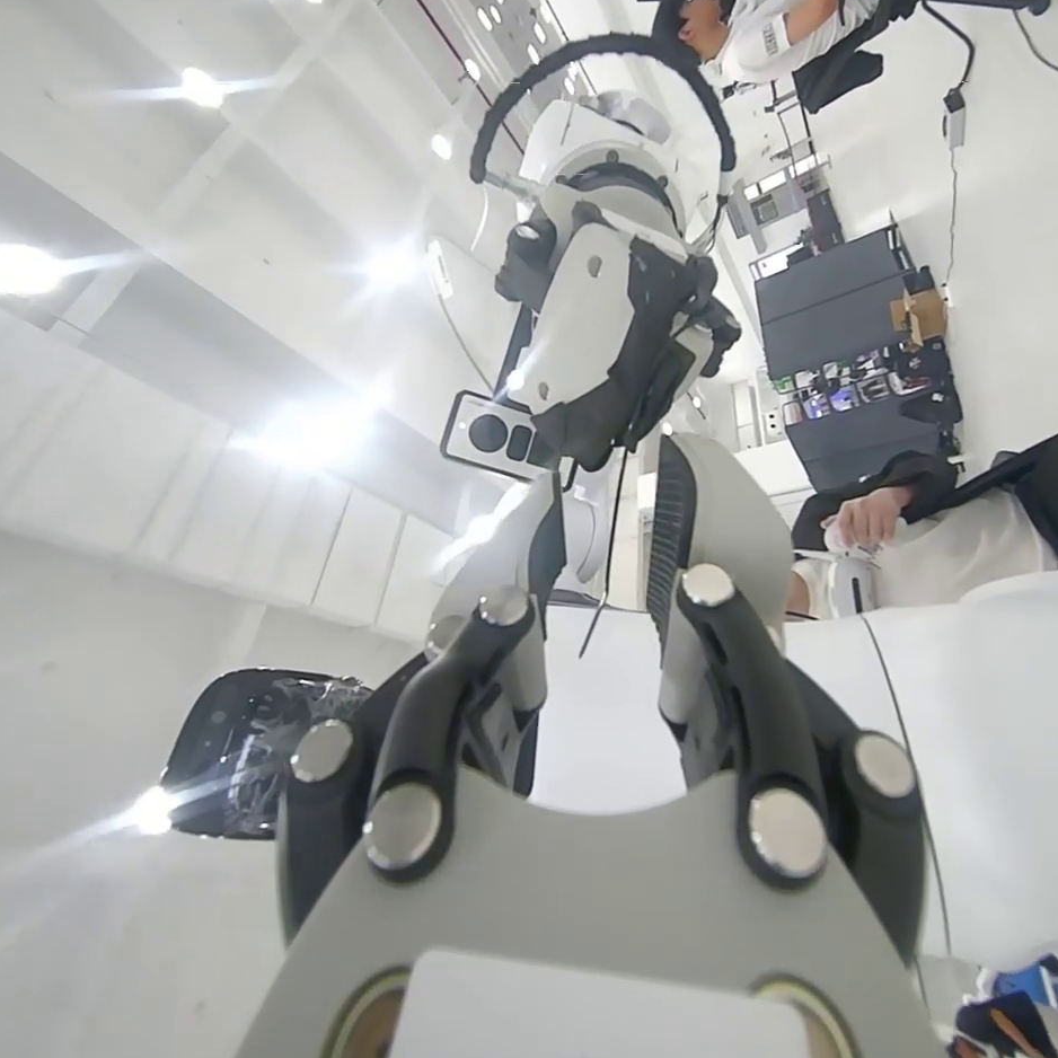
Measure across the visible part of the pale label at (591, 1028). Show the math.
Actual size: about 3.7 cm
Opposite edges: (396, 1028), (808, 1028)
Size in pixels = 808 - 396 = 412 px
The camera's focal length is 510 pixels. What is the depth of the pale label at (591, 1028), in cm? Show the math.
Distance from the camera = focal length * actual size / size in pixels = 510 * 3.7 / 412 = 4.6 cm
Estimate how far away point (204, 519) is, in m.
4.16
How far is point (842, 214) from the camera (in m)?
4.78
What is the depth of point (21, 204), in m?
3.52
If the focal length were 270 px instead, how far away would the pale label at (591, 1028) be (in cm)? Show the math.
Distance from the camera = focal length * actual size / size in pixels = 270 * 3.7 / 412 = 2.4 cm
